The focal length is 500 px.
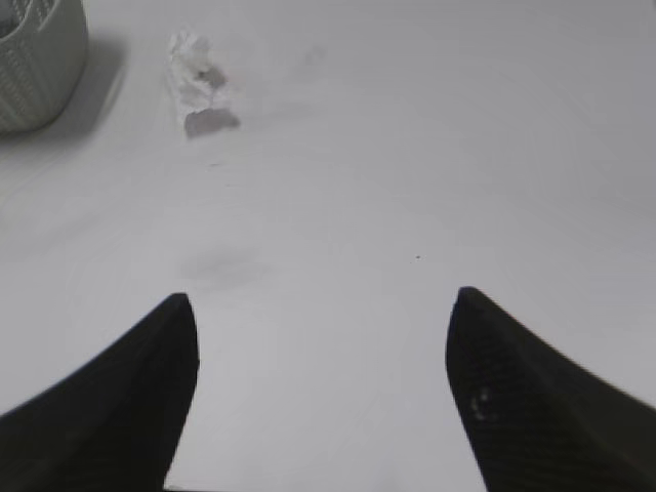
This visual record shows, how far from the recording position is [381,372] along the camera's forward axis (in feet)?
1.006

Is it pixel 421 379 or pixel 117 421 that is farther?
pixel 421 379

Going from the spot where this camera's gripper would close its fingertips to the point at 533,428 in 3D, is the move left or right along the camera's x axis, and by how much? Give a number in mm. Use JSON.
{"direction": "right", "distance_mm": 33}

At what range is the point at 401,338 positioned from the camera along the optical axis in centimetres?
31.8

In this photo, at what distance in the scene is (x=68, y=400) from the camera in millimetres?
77

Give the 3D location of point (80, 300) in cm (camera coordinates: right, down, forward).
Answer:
(-16.7, 4.9, 33.8)

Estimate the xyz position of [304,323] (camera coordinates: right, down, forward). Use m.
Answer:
(-0.016, 0.062, 0.325)

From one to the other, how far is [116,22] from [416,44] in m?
0.292

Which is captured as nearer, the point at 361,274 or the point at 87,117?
the point at 361,274

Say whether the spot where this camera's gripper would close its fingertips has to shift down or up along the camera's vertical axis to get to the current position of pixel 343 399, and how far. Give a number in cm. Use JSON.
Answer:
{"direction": "down", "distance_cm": 7.6}

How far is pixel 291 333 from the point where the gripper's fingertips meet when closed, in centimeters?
20.6

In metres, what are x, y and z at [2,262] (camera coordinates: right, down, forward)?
(-0.230, 0.025, 0.356)

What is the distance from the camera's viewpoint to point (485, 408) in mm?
100

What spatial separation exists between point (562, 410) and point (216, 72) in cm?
43.0

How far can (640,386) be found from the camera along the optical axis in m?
0.298

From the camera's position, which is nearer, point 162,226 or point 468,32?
point 162,226

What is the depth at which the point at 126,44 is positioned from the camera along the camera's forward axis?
478 millimetres

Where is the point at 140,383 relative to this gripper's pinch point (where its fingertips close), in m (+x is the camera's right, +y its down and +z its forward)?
(-0.032, 0.002, -0.033)

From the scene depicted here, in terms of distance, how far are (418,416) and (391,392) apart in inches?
0.81

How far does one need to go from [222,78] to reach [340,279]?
0.738 ft

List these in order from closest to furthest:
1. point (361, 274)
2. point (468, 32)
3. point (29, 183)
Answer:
point (361, 274), point (29, 183), point (468, 32)

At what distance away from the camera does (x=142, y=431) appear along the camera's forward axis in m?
0.089

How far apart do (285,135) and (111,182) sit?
14.0 cm

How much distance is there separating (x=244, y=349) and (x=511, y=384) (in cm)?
25.0

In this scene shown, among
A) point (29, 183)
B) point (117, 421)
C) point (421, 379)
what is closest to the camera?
point (117, 421)

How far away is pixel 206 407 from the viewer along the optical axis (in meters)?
0.299

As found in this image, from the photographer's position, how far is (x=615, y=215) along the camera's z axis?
36.3 cm
